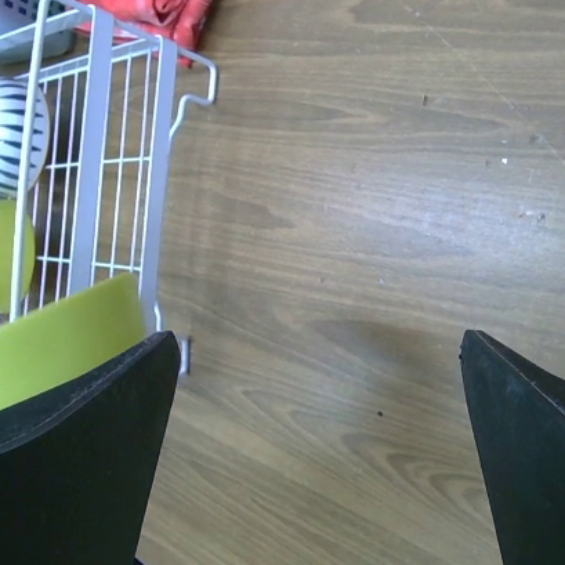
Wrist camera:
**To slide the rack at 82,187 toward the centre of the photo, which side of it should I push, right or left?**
Left

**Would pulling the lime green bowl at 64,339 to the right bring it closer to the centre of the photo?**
Yes

